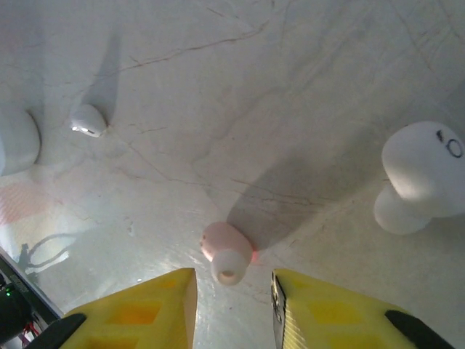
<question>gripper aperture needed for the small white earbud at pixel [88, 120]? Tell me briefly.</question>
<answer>0.7 inches, roughly.</answer>
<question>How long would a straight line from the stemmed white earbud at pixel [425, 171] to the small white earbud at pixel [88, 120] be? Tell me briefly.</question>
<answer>It comes to 5.6 inches.</answer>
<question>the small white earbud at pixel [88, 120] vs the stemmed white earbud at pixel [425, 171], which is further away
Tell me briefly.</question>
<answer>The small white earbud is farther.</answer>
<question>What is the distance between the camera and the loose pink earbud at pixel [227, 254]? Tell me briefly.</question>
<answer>Approximately 3.9 inches.</answer>
